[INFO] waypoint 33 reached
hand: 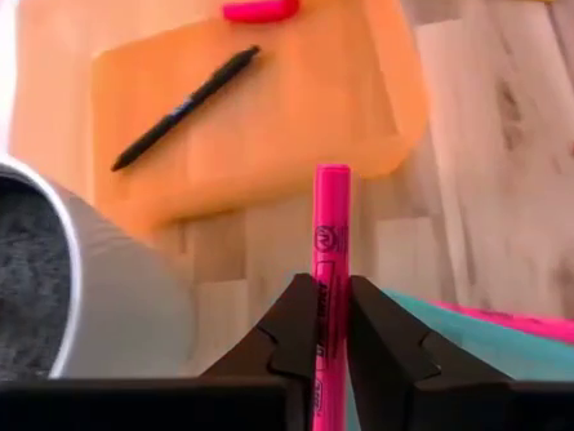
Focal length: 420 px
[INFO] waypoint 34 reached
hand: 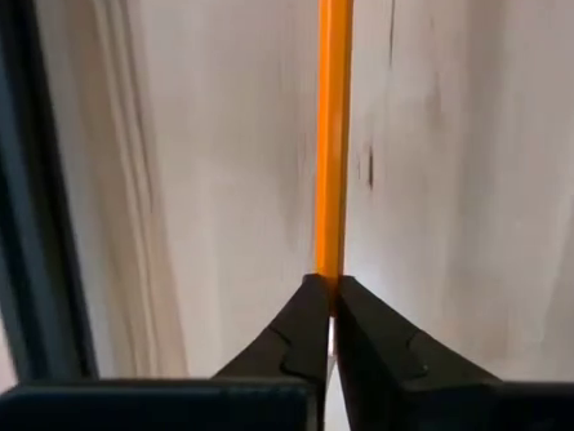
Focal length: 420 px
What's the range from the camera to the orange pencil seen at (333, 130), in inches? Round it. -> 3
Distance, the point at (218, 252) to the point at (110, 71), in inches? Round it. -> 3
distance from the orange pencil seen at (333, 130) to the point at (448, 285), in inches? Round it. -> 4
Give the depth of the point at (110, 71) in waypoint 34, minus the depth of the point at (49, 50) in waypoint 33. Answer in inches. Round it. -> -10
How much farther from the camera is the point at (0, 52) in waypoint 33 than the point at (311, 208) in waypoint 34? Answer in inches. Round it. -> 10
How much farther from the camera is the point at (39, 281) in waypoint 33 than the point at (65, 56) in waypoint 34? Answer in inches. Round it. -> 2
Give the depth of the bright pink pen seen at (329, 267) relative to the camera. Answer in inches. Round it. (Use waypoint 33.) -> 4
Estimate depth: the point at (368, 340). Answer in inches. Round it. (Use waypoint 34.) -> 3
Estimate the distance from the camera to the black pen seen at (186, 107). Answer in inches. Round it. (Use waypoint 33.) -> 12
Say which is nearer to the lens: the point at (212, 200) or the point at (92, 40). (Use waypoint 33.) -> point at (212, 200)
